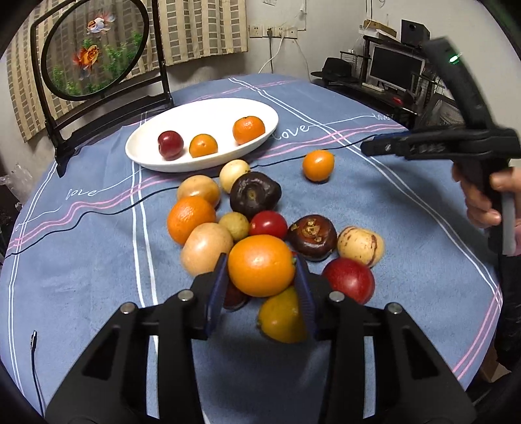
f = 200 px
the depth move for the large orange @ (248, 128) to reach the smooth orange fruit @ (261, 268), relative to the camera, is closer
toward the white plate @ (214, 116), the camera-relative depth direction for the smooth orange fruit @ (261, 268): farther
If the large orange @ (248, 128) were picked up and set down at the red fruit @ (350, 277), it would have traveled across the image to the right.
compared to the red fruit @ (350, 277), the smooth orange fruit @ (261, 268) is more to the left in this shot.
Measured against the white plate @ (214, 116), the red fruit @ (350, 277) falls to the right in the image.
toward the red fruit @ (350, 277), the camera-relative depth direction for the large orange @ (248, 128): closer
Toward the large orange @ (248, 128), the smooth orange fruit @ (261, 268) must move in the image in this vertical direction: up.
